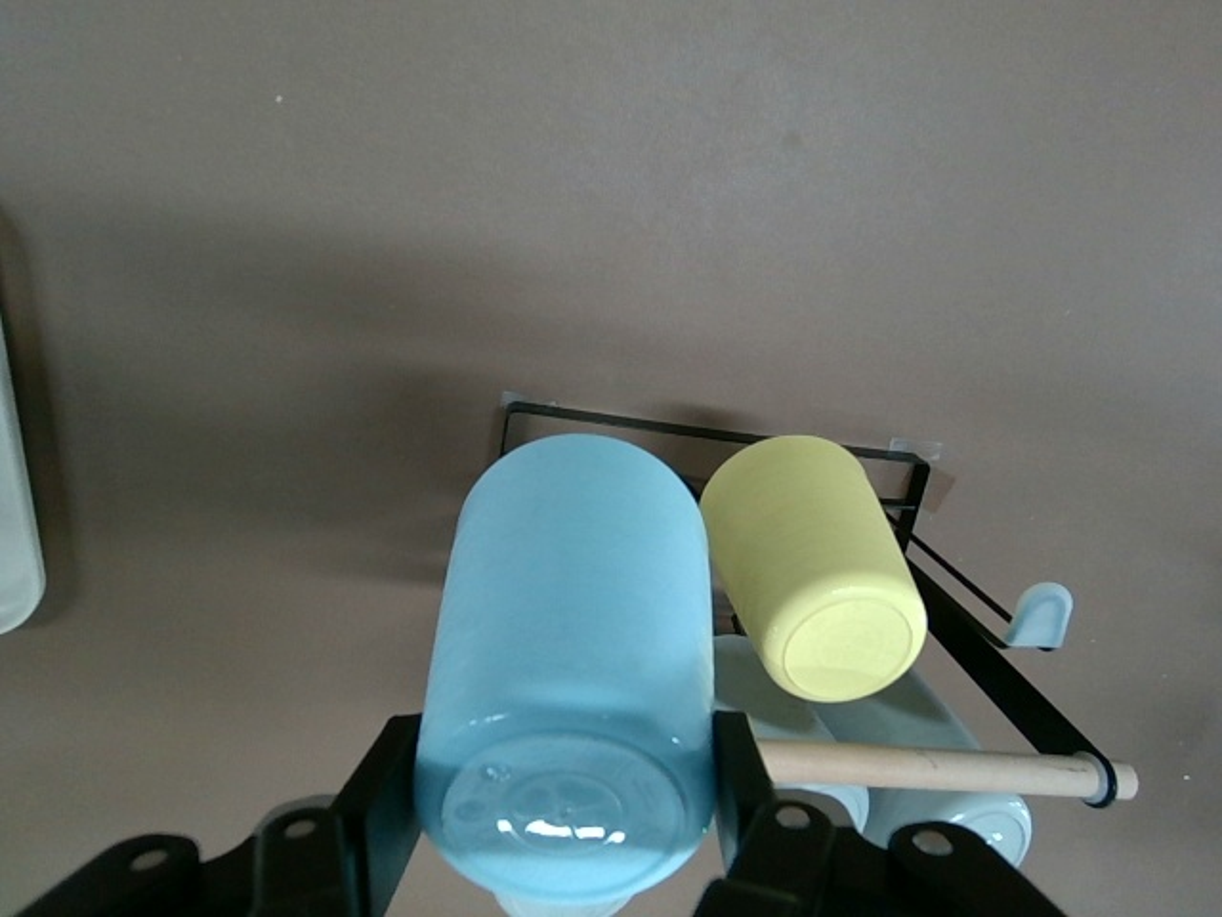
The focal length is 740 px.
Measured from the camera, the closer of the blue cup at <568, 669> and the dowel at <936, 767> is the blue cup.
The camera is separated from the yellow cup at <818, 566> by 23.9 cm.
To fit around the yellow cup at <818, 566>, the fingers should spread 6.2 cm.
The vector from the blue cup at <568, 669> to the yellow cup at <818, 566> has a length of 13.3 cm.
